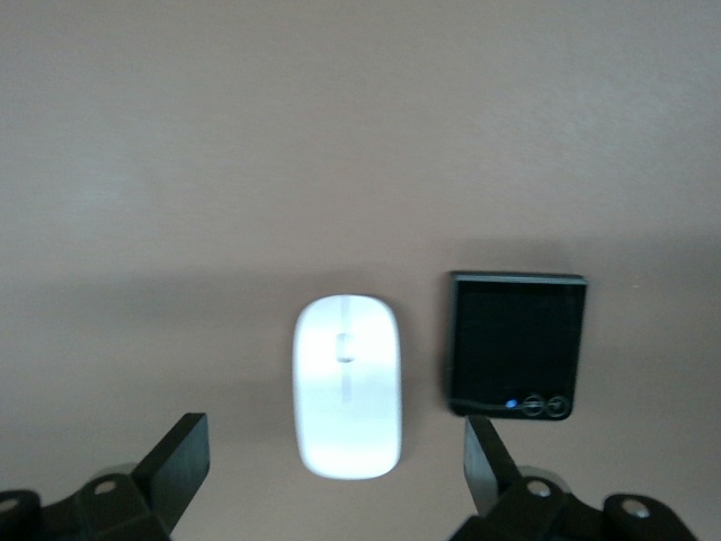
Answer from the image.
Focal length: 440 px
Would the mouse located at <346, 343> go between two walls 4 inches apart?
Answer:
yes
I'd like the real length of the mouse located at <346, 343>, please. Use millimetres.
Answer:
106 millimetres
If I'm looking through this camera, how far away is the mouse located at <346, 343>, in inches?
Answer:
9.2 inches
